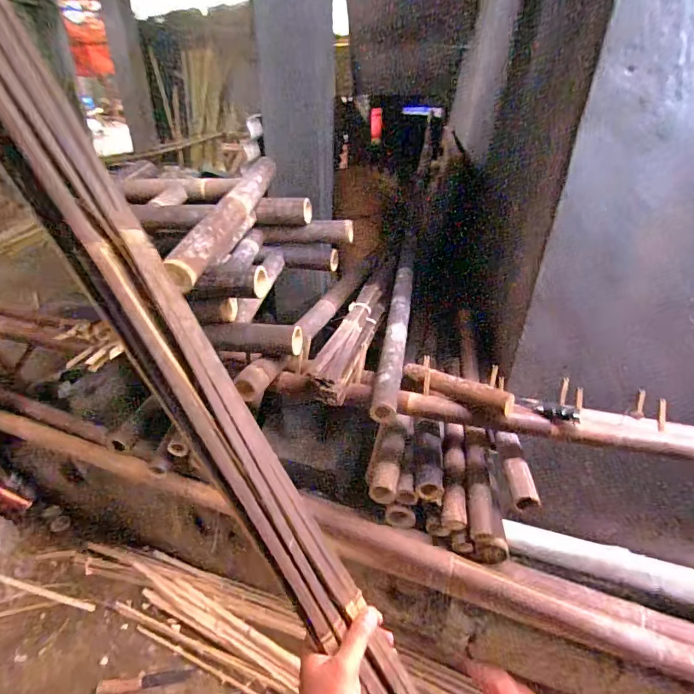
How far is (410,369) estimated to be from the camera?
3.886ft

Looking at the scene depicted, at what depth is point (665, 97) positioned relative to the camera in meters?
0.876

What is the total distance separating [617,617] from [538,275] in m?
0.913

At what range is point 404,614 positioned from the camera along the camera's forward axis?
4.351 ft

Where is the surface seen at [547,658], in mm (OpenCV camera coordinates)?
(562, 875, 1212)

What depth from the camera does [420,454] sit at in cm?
128.9

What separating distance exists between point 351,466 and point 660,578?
1.215 m

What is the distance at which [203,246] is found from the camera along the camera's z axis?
3.375 ft

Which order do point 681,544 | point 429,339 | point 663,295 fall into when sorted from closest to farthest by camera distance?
1. point 663,295
2. point 681,544
3. point 429,339

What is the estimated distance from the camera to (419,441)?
1327 mm

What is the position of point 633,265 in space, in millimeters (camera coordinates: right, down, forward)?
(735, -209, 1108)

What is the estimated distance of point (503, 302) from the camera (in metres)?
1.433

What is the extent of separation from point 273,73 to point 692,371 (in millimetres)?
1531

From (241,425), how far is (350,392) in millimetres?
702

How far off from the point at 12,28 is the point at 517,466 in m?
1.167

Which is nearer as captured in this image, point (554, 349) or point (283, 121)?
point (554, 349)

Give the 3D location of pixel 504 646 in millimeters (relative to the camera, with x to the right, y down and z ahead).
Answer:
(443, 840, 1210)

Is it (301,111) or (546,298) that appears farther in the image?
(301,111)

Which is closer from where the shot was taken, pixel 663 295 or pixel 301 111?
pixel 663 295

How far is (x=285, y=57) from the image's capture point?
1.378 meters

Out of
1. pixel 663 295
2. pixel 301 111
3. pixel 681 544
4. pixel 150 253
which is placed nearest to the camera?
pixel 150 253

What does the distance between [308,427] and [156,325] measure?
3.220 ft

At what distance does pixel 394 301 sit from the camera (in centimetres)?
139.0
